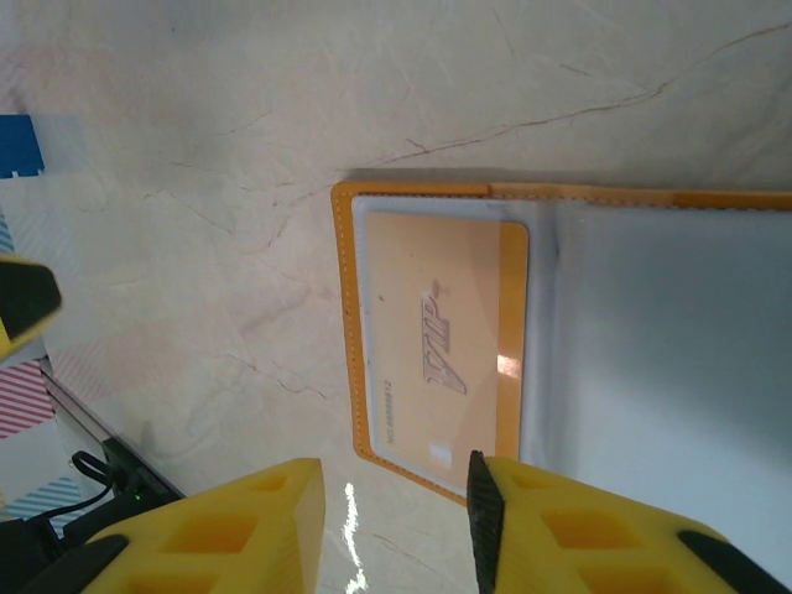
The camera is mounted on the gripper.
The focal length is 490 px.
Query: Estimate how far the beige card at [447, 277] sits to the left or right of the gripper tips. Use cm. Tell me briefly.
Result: Just about 1.4 centimetres to the right.
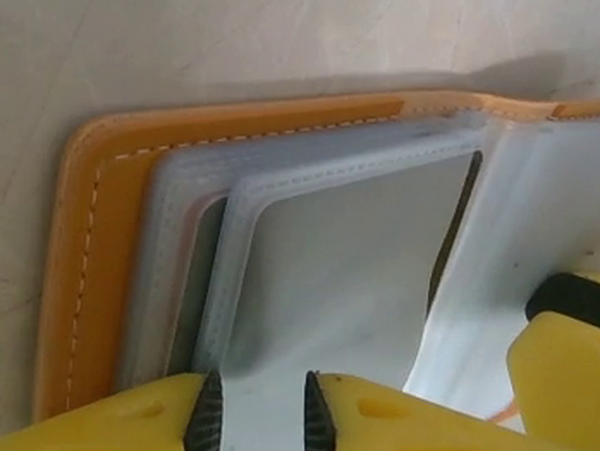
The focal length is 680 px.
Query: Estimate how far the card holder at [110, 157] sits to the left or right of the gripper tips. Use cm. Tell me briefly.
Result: Just about 1.7 centimetres to the left.
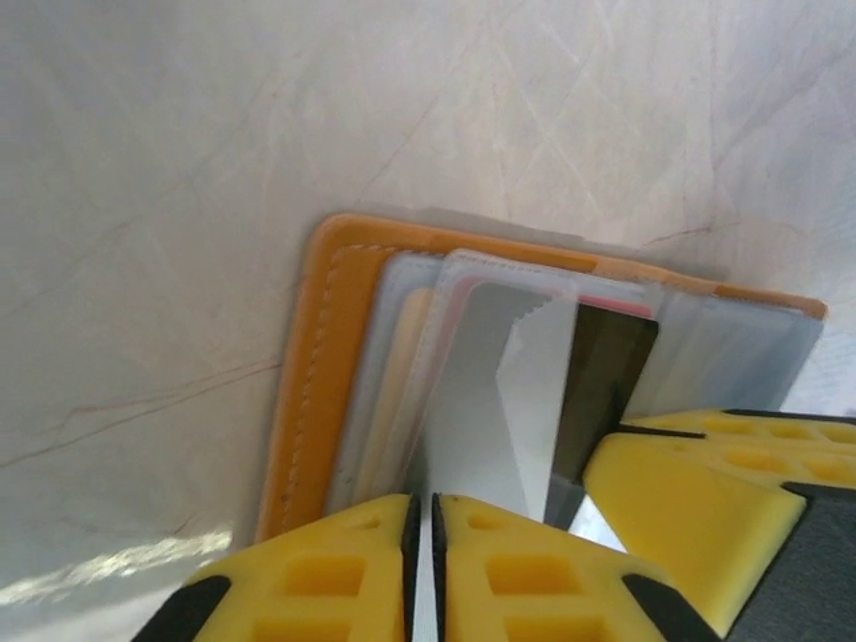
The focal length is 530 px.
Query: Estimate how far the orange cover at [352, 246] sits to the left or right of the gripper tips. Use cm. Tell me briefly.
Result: Just about 1.0 centimetres to the left.
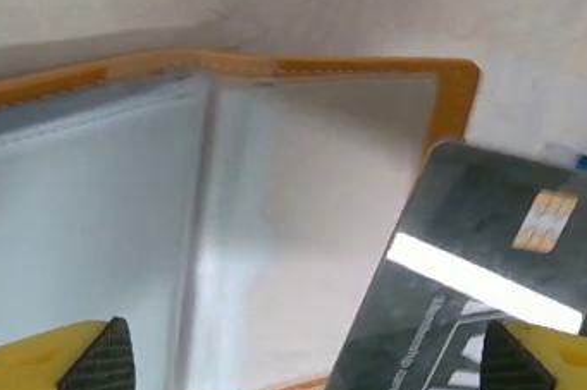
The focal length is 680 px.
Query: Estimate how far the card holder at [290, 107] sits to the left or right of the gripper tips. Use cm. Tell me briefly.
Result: Just about 0.3 centimetres to the left.
